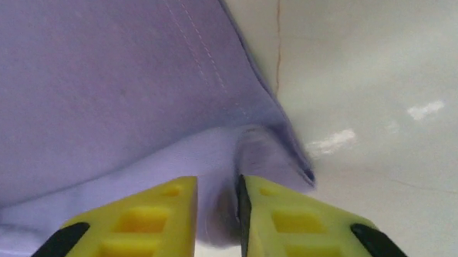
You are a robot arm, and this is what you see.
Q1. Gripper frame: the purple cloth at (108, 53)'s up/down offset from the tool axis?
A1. To line the gripper up with the purple cloth at (108, 53) in its own frame, it must move 2.1 centimetres up.

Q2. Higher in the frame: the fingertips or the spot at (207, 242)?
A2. In the frame, the fingertips appear higher than the spot at (207, 242).

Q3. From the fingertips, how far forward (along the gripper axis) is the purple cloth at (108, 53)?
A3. The purple cloth at (108, 53) lies ahead of the gripper tips, along the gripper axis, by 6.5 centimetres.

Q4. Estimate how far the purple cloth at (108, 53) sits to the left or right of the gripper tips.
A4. Lining my fingers up with the purple cloth at (108, 53) takes a sideways move of 5.3 centimetres to the left.

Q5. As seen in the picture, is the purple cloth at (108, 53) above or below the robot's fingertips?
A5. The purple cloth at (108, 53) appears above the robot's fingertips in the picture.

